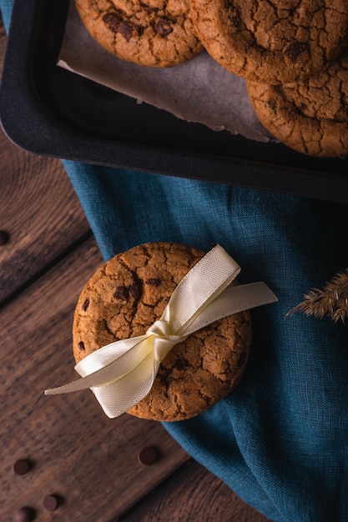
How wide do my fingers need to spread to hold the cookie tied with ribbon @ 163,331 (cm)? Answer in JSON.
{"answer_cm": 7.7}
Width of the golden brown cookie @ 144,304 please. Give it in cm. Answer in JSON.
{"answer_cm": 7.3}
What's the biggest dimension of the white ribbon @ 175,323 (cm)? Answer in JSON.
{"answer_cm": 9.8}
